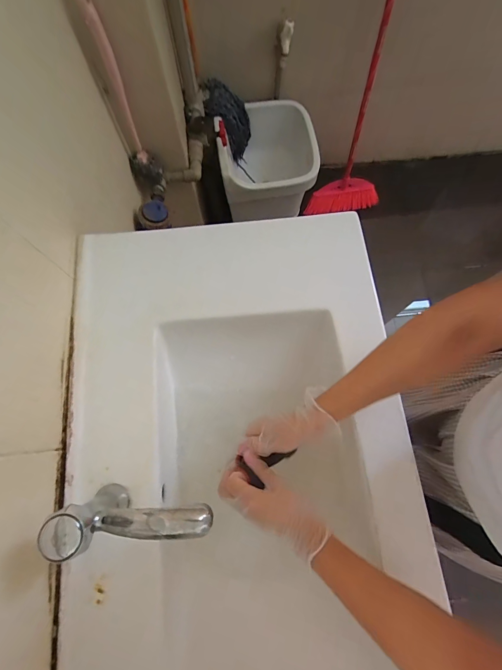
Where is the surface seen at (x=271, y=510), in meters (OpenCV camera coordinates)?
(0.024, 0.213, 0.389)

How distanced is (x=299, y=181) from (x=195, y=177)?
0.334 m

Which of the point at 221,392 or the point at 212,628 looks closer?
the point at 212,628

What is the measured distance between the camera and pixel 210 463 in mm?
497

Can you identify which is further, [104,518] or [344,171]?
[344,171]

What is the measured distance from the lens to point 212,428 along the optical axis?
51.6 centimetres

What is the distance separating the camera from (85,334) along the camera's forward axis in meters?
0.468

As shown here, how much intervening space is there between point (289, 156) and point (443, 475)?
3.861 feet

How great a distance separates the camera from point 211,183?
1081 millimetres

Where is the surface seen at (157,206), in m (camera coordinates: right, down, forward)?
(-0.228, -0.314, 0.784)

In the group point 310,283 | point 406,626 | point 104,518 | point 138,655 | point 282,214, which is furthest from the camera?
point 282,214

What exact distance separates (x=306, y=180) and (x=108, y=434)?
3.059 ft

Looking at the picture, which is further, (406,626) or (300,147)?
(300,147)

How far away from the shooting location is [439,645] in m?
0.264

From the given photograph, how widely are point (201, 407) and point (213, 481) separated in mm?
113

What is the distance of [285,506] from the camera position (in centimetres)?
39.6

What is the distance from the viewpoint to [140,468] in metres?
0.455

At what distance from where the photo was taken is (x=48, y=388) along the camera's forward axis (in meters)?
0.410

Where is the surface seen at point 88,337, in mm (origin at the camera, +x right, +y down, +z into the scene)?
(-238, 4, 469)

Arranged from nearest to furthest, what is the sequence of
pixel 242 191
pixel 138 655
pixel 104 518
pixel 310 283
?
pixel 104 518 → pixel 138 655 → pixel 310 283 → pixel 242 191

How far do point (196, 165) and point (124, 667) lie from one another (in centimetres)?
100.5

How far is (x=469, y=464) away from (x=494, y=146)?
167.7cm

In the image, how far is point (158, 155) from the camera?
849mm
